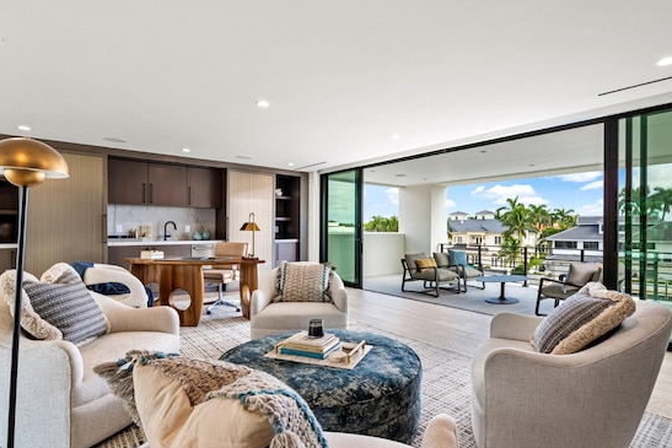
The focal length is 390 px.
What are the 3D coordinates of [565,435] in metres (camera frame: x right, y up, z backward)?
(0.97, -0.89, -1.56)

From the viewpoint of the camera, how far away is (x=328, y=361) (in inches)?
78.9

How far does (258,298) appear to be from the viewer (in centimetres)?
334

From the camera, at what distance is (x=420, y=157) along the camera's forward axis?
5991 mm

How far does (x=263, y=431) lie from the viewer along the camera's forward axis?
64 centimetres

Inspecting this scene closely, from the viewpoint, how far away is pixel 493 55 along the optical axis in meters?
2.55

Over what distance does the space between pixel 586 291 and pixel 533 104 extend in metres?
2.09

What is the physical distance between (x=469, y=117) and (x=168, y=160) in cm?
465

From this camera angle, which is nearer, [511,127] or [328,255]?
[511,127]

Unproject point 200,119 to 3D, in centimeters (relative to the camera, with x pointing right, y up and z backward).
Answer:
(-144, 111, -422)

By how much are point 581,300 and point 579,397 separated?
563 millimetres

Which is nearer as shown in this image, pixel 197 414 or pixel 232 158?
pixel 197 414

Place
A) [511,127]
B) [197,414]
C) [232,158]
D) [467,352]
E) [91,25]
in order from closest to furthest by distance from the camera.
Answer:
[197,414]
[91,25]
[467,352]
[511,127]
[232,158]

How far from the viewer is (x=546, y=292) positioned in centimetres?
472

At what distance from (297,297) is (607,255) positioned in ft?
9.92

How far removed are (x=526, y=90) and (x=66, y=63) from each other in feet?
11.5

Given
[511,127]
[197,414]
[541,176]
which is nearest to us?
[197,414]

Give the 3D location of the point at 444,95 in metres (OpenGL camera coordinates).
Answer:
(0.94, 1.11, -3.30)

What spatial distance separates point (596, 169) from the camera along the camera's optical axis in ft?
22.2

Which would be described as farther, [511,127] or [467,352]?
[511,127]

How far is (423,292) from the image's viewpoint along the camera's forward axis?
6.57 m

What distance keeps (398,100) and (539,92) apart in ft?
3.91

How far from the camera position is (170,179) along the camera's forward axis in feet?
21.4
